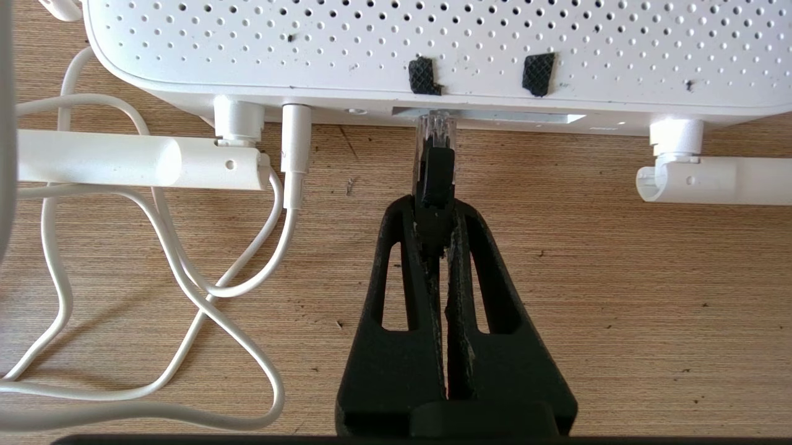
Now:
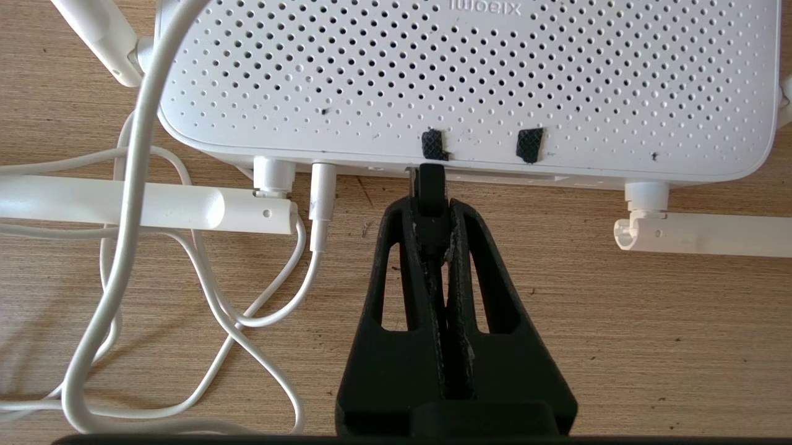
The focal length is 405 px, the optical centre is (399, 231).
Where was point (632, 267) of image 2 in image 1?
[654, 224]
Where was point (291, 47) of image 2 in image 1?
out of view
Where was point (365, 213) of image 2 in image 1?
[350, 168]
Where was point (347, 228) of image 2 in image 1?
[329, 185]
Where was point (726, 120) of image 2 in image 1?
[778, 39]
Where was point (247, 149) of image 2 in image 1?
[202, 87]
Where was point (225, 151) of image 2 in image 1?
[175, 89]
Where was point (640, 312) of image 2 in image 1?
[662, 275]
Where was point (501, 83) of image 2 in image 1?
[504, 1]
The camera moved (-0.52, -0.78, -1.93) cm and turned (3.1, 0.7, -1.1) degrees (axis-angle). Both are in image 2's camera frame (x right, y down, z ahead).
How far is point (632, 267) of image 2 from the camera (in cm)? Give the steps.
Match in image 1: (654, 224)
Lens distortion: small
Corrected for the turn = (654, 224) rotated by (-3.1, -0.7, 1.1) degrees = (647, 251)
Parallax in y = 251 - 267 = -16 px
Pixels from centre = 251 - 231 = 20 px
Depth = (focal length · move down - pixels from centre · move ahead) / parallax = (405 · (-0.78) - 20 · (-1.93)) / (-16) = (-315.9 - (-38.6)) / (-16) = -277.3 / (-16) = 17.3 cm
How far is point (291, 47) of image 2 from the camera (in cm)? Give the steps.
Match in image 1: out of view, so can't triangulate
Estimated depth ≈ 12.3 cm
